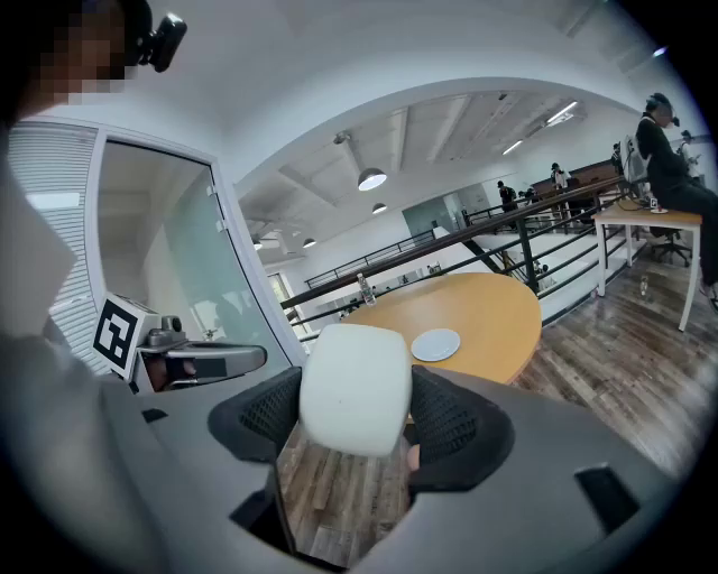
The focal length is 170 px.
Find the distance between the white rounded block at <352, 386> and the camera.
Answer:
about 7.2 centimeters
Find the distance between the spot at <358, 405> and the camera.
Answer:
about 6.9 centimeters
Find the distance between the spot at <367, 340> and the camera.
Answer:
about 8.9 centimeters
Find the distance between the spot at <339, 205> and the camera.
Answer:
about 629.1 centimeters
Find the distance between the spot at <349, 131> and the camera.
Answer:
about 298.3 centimeters
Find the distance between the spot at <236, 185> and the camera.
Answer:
about 119.9 centimeters
